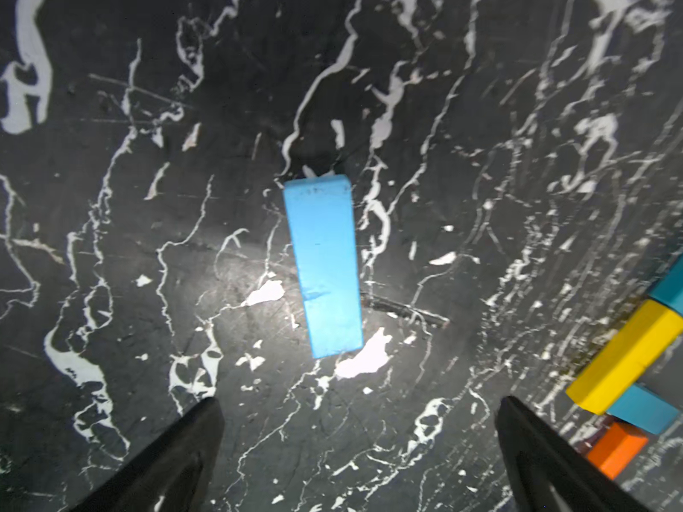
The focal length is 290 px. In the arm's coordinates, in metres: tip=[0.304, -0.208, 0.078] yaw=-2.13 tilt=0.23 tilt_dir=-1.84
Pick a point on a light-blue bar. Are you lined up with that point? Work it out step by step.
Light-blue bar: pixel (323, 265)
Where the gripper would land: (335, 310)
Error right in the image ≈ -0.005 m
Error up in the image ≈ 0.024 m
Image right, in the arm's axes = (cos(yaw), sin(yaw)) = (cos(-2.13), sin(-2.13)) = (-0.531, -0.848)
Image up, in the arm's axes = (-sin(yaw), cos(yaw)) = (0.848, -0.531)
Move = error right × image right + error up × image up = -0.005 × (-0.531, -0.848) + 0.024 × (0.848, -0.531) = (0.023, -0.009) m
New position = tip + move = (0.304, -0.208) + (0.023, -0.009) = (0.327, -0.217) m
Length of the move = √(0.023² + (-0.009)²) = 0.025 m
Lined up (within 0.02 m)? 0.025 ≥ 0.02, so no
